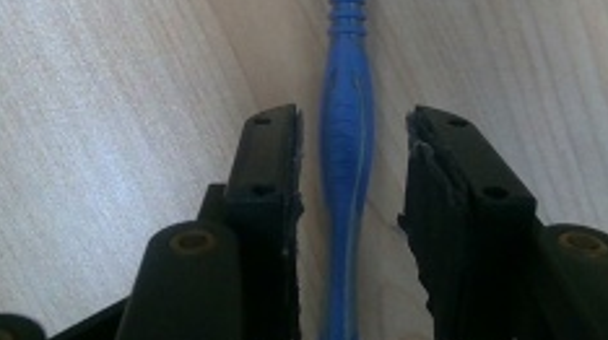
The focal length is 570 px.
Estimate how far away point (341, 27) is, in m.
0.12
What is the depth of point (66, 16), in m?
0.13
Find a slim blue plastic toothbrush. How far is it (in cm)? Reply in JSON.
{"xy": [354, 118], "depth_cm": 12.9}
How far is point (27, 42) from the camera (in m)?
0.13
